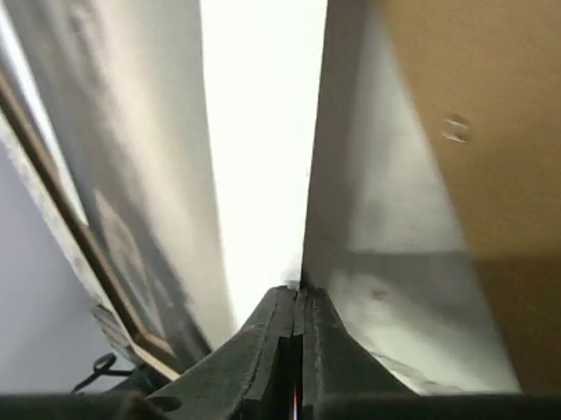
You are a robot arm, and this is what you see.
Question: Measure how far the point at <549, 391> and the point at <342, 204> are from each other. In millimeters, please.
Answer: That's roughly 66 millimetres.

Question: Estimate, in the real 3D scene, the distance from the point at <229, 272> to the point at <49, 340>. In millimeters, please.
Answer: My estimate is 672 millimetres.

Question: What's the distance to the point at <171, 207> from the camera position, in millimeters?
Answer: It's about 259 millimetres away.

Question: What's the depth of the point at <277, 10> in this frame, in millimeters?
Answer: I'd estimate 123 millimetres.

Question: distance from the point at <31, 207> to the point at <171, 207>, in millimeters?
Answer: Approximately 611 millimetres.

